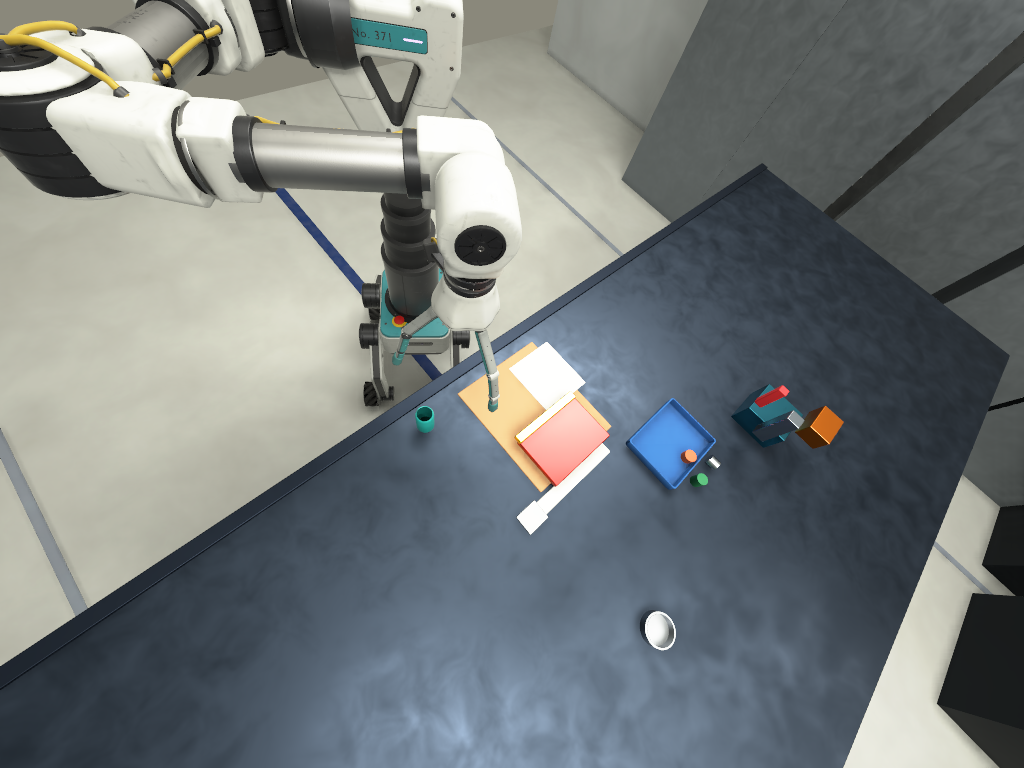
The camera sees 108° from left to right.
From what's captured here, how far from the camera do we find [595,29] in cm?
254.9

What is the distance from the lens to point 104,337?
4.720 feet

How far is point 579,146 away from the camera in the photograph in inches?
97.56

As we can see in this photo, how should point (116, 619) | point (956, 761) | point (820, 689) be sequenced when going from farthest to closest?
point (956, 761)
point (820, 689)
point (116, 619)

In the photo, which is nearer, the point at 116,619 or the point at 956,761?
the point at 116,619

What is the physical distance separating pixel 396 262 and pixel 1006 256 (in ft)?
7.95

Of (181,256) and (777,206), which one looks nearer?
(777,206)

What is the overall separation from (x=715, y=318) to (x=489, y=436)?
0.64 m

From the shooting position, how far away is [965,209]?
141.7 centimetres

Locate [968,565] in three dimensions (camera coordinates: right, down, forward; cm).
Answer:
(207.1, 82.3, 169.1)

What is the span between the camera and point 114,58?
33.7 cm

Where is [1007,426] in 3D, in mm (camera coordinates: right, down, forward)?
(2219, 190, 1670)

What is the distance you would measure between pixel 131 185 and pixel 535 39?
370.5 cm

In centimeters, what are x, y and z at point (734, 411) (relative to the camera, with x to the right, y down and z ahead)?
(48.6, 6.0, 81.5)

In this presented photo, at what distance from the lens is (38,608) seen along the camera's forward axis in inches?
42.95

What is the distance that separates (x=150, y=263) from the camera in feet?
5.24

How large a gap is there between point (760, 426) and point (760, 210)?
2.600 feet

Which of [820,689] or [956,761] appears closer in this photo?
[820,689]

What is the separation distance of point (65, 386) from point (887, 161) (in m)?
3.72

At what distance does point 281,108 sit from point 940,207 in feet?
10.48

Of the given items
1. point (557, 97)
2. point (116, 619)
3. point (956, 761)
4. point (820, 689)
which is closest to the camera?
point (116, 619)

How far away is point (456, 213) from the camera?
30.6 centimetres

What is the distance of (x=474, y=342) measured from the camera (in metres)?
1.72
